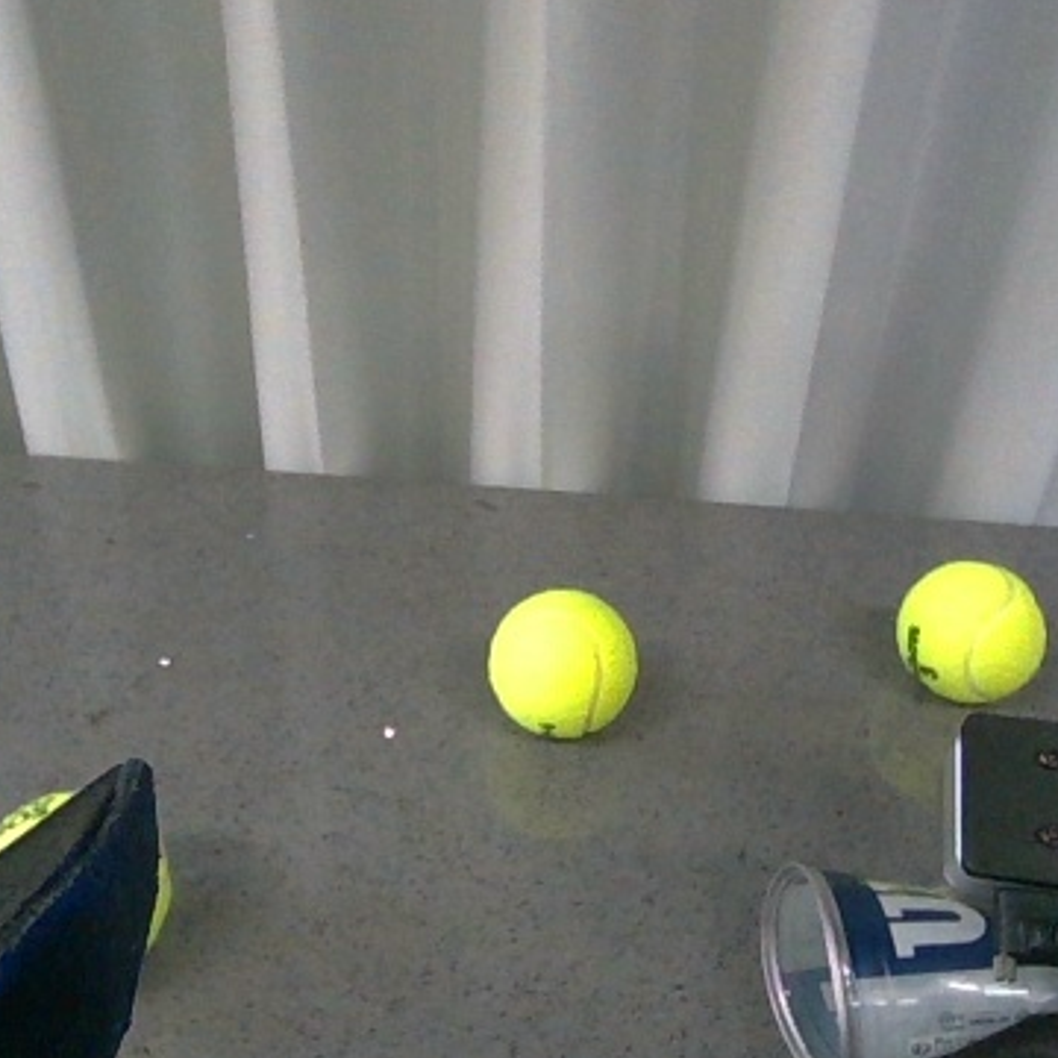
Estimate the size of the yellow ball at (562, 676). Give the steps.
Real span ≈ 6.8 cm
Edge pixels: (562, 589), (562, 739)
Apparent span = 739 − 589 = 150 px
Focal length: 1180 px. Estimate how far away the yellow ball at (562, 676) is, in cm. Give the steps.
Depth = focal length × real span ÷ apparent span = 1180 × 6.8 ÷ 150 = 53.5 cm
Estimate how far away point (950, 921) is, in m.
0.367
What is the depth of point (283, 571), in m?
0.655
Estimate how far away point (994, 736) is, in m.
0.284
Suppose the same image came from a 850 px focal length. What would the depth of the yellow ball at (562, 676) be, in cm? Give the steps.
Depth = focal length × real span ÷ apparent span = 850 × 6.8 ÷ 150 = 38.5 cm
